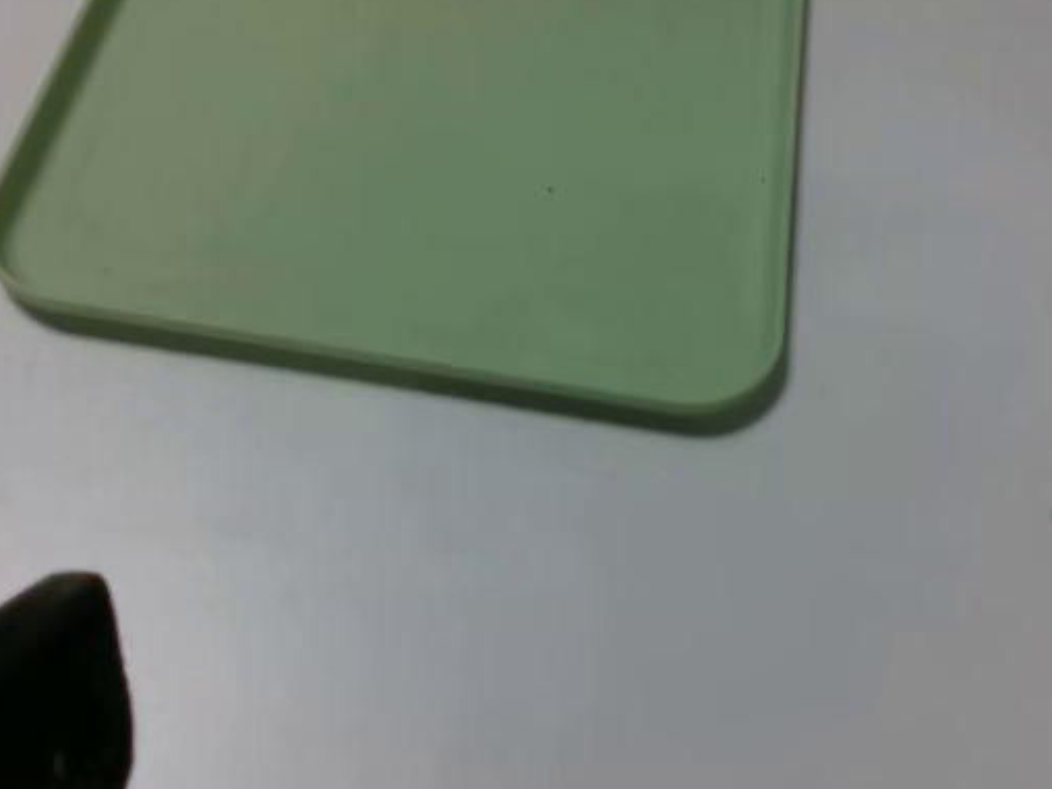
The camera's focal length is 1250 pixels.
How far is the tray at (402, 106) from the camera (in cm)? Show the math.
Actual size: about 27.1 cm
Edge pixels: (46, 85), (797, 129)
Size in the image = sqrt((797 - 46)^2 + (129 - 85)^2) = 752 px
Depth = focal length * actual size / size in the image = 1250 * 27.1 / 752 = 45.0 cm
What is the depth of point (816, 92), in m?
0.492
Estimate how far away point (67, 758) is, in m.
0.112
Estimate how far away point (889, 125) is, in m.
0.486
